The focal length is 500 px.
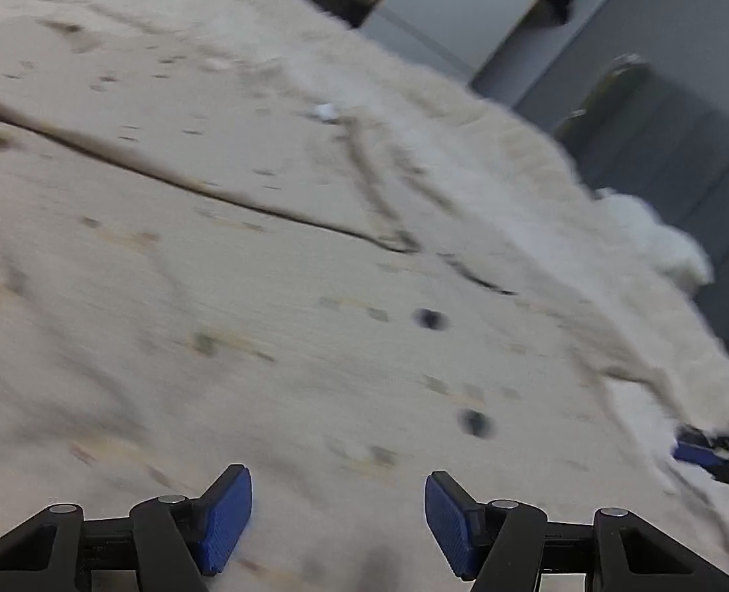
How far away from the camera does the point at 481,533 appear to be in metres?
0.099

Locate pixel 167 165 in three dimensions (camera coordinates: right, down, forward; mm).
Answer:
(-105, -73, 250)

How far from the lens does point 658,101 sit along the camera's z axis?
1.386 meters

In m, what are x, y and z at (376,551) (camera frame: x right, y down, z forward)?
(0.005, 0.087, 0.156)

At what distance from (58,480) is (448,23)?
7.209 ft

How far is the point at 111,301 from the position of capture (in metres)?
0.166

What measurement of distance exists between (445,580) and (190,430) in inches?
4.25

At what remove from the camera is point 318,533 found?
14.8 centimetres

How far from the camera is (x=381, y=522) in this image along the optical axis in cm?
16.8

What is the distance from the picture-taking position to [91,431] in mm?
126

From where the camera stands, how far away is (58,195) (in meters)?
0.185

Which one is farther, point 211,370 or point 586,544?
point 211,370

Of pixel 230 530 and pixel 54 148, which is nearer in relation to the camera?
pixel 230 530

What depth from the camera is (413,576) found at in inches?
6.14

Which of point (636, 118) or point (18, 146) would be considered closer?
point (18, 146)

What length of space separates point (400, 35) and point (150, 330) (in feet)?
6.752

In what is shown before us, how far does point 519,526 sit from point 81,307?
0.504 ft

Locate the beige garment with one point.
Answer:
(237, 265)
